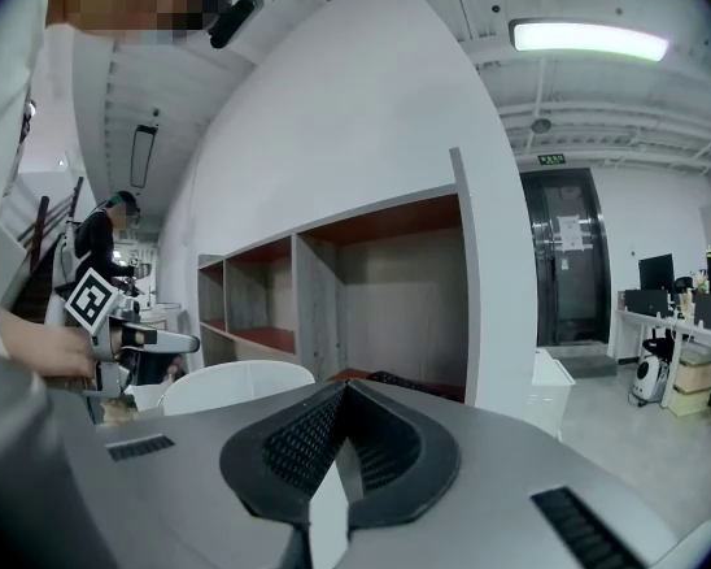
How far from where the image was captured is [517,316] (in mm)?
253

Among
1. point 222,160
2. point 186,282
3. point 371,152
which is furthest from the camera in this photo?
point 186,282

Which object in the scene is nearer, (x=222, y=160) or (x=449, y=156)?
(x=449, y=156)

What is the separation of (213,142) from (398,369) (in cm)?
185.9

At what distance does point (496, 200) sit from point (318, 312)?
0.366m

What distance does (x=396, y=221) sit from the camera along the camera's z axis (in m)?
0.280

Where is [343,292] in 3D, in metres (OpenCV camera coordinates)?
(-0.027, 0.018, 0.421)

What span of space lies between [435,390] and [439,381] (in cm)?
4.3

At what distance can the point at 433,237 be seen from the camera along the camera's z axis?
0.327 m

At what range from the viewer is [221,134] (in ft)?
3.305

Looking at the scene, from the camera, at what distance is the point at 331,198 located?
45.2 centimetres

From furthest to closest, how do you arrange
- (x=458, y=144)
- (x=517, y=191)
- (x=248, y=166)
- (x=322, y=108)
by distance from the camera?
1. (x=248, y=166)
2. (x=322, y=108)
3. (x=458, y=144)
4. (x=517, y=191)

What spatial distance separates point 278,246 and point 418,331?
33.4 cm

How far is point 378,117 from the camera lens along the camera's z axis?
1.245ft

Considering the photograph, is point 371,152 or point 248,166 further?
point 248,166

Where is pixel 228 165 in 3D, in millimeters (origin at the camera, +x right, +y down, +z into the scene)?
(-677, -633, 842)

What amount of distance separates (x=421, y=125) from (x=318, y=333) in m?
0.468

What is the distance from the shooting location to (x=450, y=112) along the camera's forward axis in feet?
0.958

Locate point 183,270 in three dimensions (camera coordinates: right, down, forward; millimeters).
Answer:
(-1381, -103, 1276)

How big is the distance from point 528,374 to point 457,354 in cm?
12.4

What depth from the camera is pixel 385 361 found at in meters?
0.375

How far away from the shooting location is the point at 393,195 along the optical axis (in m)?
0.365

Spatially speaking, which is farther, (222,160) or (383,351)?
(222,160)
